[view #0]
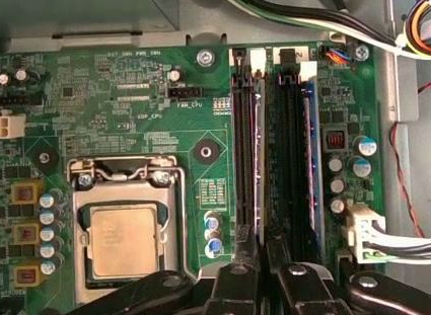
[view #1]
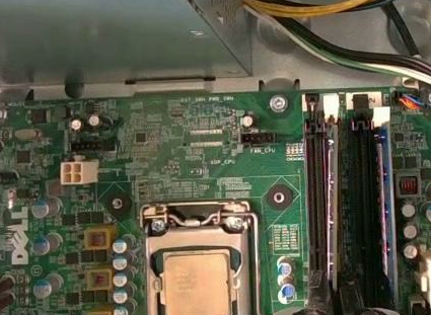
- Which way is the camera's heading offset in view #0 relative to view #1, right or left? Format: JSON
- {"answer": "right"}
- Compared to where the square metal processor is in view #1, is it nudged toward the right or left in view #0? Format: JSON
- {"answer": "left"}
